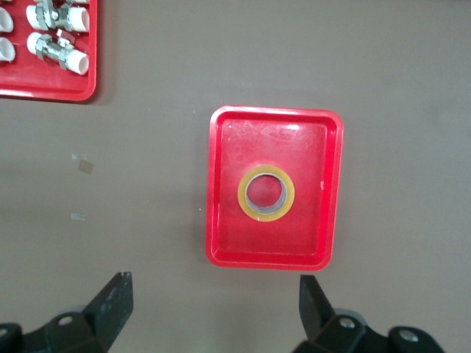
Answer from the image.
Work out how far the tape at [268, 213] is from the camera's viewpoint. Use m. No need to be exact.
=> 0.56 m.
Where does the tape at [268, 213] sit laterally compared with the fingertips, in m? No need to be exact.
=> Right: 0.08 m.
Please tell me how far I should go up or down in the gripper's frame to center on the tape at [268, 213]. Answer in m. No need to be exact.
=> Down: 0.06 m.
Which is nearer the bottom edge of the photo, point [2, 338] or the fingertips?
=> Point [2, 338].
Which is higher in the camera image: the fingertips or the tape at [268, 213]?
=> The tape at [268, 213].
